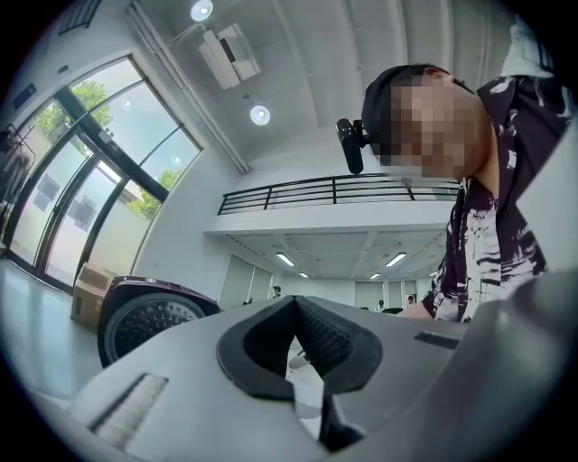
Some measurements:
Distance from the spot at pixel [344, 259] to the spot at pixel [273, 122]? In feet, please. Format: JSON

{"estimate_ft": 16.4}

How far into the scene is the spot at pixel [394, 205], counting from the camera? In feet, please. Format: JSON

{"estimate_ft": 6.8}

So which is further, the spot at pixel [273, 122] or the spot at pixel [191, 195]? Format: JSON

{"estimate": "spot at pixel [273, 122]"}

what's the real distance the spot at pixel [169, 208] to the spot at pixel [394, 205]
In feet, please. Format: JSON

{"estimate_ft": 14.8}

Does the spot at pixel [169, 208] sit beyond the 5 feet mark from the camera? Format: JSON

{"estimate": true}

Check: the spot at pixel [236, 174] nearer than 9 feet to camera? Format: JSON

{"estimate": false}

